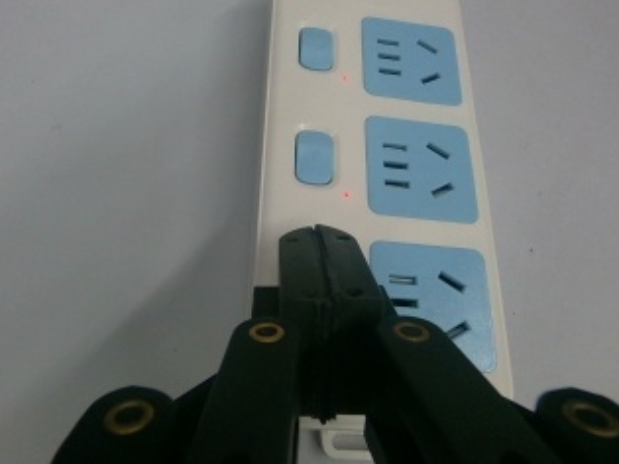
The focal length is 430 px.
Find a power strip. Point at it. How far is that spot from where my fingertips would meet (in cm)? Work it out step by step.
Where the fingertips would meet: at (311, 264), depth ≈ 11.4 cm
Power strip: at (372, 164), depth ≈ 12.9 cm
Ahead = object depth − fingertip depth = 12.9 − 11.4 = 1.5 cm
Right of the fingertips ≈ 2.0 cm
Down from the fingertips ≈ -2.9 cm
Straight-line distance = √(ahead² + right² + down²) = √(1.5² + 2.0² + (-2.9)²) = 3.8 cm
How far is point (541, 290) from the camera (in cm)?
15.6
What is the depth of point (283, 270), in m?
0.086
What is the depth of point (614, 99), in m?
0.194
